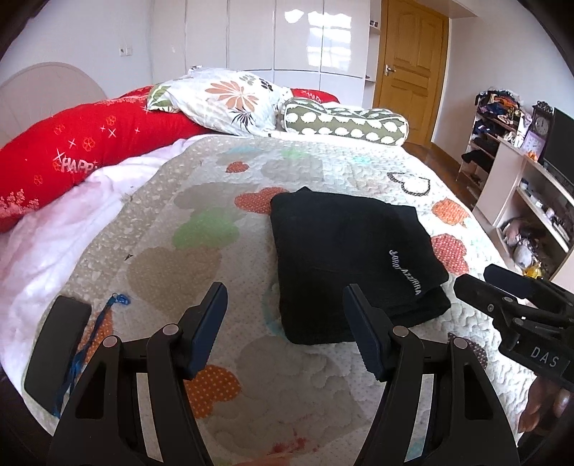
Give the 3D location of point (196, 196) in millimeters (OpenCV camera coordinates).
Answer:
(-154, -65, 363)

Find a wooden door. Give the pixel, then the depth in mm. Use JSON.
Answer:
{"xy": [412, 68], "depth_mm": 1839}

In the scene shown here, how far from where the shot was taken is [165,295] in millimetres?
214

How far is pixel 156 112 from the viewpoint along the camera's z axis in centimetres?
51.3

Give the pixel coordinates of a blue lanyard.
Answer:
(93, 333)

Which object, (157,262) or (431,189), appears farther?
(431,189)

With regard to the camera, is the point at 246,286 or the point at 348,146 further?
the point at 348,146

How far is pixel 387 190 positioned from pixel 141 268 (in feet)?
1.425

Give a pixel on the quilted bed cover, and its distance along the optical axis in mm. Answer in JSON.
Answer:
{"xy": [222, 272], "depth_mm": 244}

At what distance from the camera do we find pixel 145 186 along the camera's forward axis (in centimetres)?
38.4

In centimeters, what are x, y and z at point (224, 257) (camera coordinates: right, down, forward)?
(-7.2, 2.8, 26.1)

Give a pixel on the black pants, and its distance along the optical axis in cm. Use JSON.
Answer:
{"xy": [344, 258], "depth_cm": 22.4}

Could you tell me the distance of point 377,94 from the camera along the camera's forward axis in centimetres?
218.0

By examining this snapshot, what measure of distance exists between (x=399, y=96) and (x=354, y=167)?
269.4cm

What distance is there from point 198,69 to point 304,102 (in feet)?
1.708

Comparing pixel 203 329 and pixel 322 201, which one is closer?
pixel 203 329

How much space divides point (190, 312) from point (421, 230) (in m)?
0.271

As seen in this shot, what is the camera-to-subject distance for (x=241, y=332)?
19.0cm

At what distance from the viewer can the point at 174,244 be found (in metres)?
0.274

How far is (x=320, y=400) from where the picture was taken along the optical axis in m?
0.143

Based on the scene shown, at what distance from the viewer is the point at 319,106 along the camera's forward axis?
61.2 cm

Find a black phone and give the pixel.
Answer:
[53, 351]
